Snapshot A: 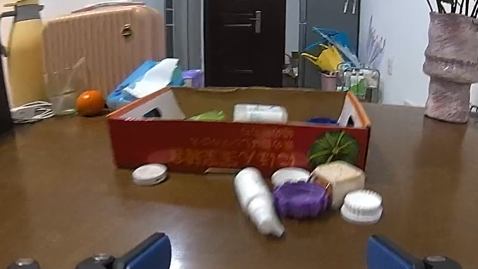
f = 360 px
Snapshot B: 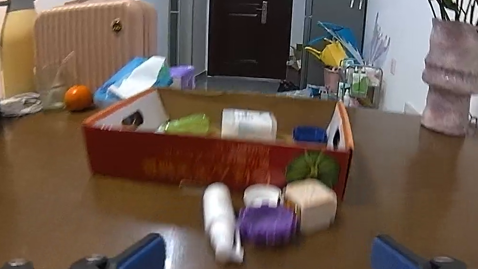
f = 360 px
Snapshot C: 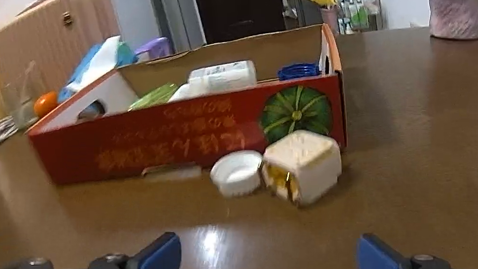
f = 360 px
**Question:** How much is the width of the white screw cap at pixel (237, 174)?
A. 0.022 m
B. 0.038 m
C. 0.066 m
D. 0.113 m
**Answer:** B.

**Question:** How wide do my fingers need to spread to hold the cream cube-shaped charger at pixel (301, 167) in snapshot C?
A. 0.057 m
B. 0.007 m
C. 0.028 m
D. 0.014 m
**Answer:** A.

